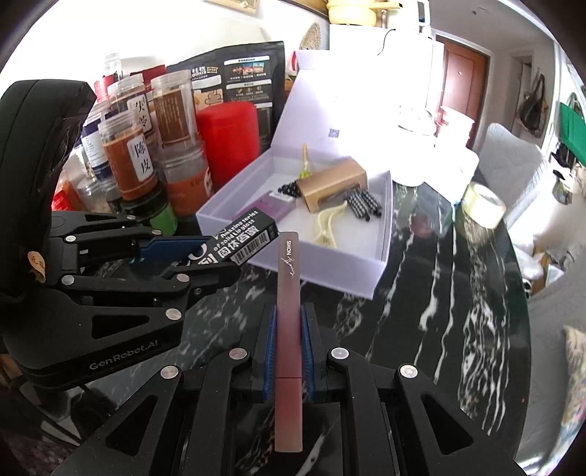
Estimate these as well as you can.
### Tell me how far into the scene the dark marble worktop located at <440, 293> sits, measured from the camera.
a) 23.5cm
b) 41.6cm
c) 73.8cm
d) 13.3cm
a

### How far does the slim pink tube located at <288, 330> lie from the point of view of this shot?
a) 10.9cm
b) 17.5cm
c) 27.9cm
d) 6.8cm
a

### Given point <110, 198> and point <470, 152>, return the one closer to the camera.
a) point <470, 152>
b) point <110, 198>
b

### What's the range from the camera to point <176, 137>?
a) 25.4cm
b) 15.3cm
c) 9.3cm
a

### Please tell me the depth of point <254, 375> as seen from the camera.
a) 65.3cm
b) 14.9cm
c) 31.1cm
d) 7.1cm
d

